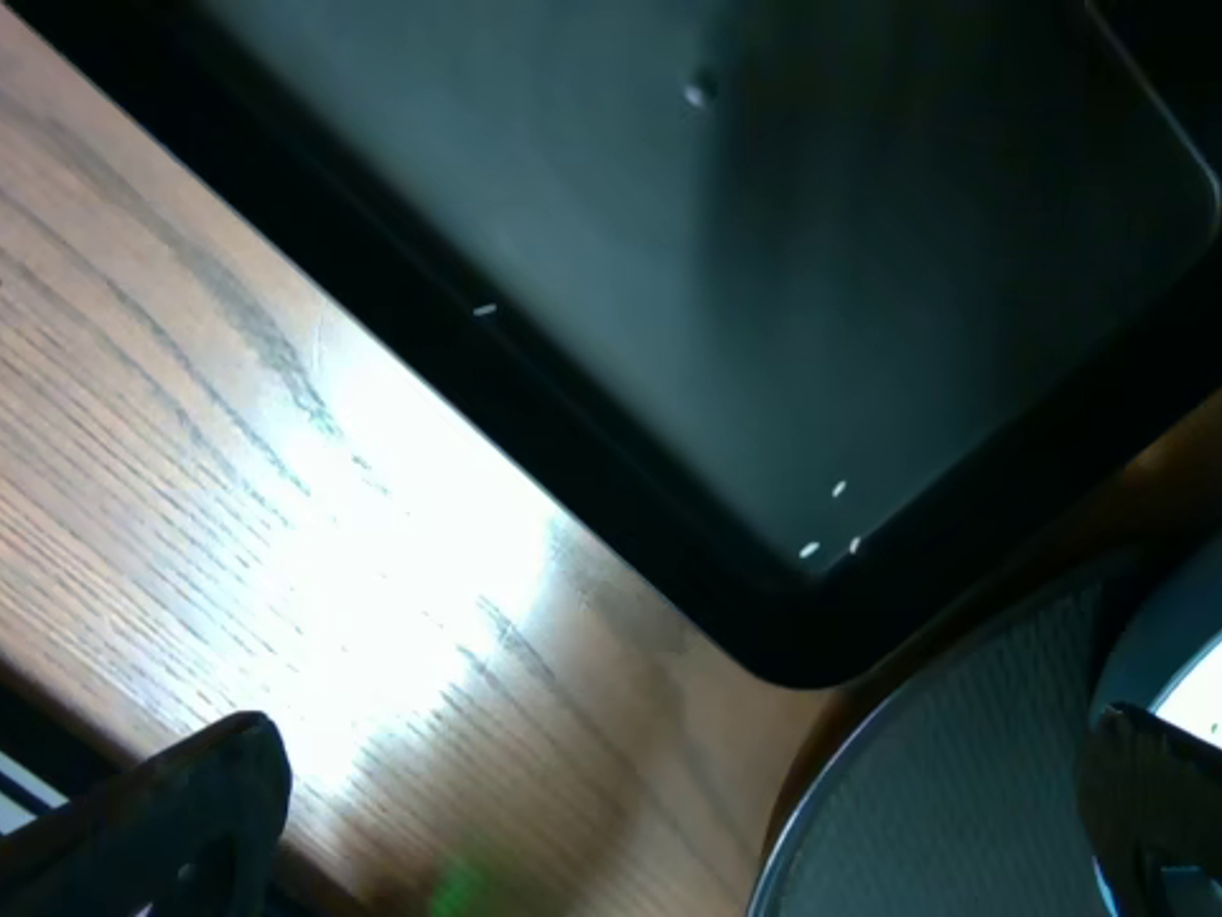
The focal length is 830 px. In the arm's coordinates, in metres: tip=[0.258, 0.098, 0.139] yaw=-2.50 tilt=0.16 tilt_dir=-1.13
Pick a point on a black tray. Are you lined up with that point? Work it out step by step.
Black tray: pixel (821, 263)
Where the gripper would land: (665, 419)
Error right in the picture ≈ 0.043 m
Error up in the picture ≈ 0.044 m
Picture right, in the arm's axes = (cos(yaw), sin(yaw)) = (cos(-2.50), sin(-2.50)) = (-0.801, -0.598)
Picture up, in the arm's axes = (-sin(yaw), cos(yaw)) = (0.598, -0.801)
Move = error right × picture right + error up × picture up = 0.043 × (-0.801, -0.598) + 0.044 × (0.598, -0.801) = (-0.008, -0.061) m
Goal = tip + move = (0.258, 0.098) + (-0.008, -0.061) = (0.250, 0.037) m
Distance to move = √((-0.008)² + (-0.061)²) = 0.062 m
Lined up (within 0.02 m)? 0.062 ≥ 0.02, so no
